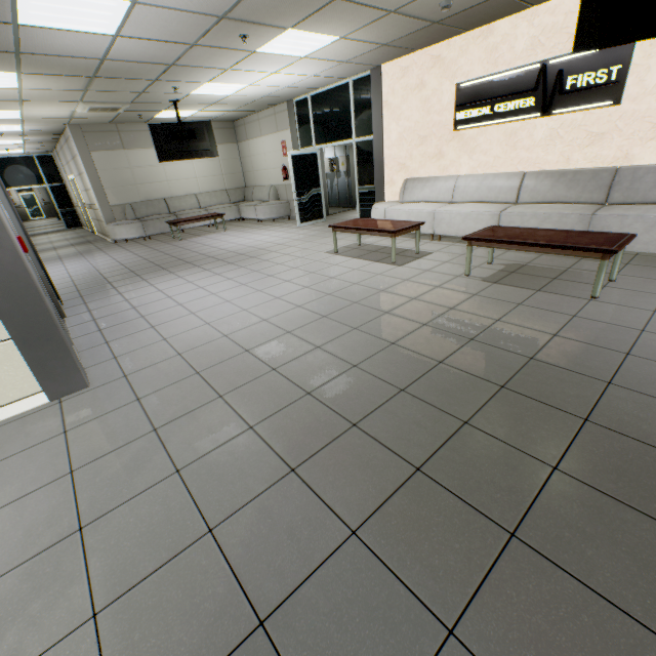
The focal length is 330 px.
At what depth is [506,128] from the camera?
18.4ft

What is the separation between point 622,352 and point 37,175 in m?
20.8

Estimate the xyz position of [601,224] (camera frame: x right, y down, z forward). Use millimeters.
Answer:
(3666, -1383, 4402)

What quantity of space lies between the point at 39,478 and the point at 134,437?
0.54 metres

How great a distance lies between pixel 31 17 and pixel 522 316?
6081 millimetres

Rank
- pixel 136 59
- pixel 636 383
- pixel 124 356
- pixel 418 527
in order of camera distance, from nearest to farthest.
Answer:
1. pixel 418 527
2. pixel 636 383
3. pixel 124 356
4. pixel 136 59

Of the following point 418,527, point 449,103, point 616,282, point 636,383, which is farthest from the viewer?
point 449,103

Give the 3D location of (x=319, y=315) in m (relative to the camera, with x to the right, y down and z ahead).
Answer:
(-0.10, -0.15, 3.83)

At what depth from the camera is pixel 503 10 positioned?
15.7ft

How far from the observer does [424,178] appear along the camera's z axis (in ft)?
22.6

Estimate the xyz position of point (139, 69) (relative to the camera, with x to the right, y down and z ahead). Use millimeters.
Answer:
(-3132, -4309, 5461)

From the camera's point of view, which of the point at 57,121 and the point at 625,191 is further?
the point at 57,121

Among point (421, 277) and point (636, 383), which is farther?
point (421, 277)

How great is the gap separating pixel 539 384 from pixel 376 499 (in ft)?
4.92

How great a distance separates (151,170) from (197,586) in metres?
12.4

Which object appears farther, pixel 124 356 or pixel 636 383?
pixel 124 356

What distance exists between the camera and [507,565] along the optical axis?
1.36m

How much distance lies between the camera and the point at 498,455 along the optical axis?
184cm

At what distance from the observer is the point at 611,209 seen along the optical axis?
443 centimetres

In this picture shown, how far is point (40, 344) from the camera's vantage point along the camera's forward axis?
2.63 metres

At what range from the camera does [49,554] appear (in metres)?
1.60

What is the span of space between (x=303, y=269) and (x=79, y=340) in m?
3.29

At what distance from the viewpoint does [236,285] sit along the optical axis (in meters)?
5.19
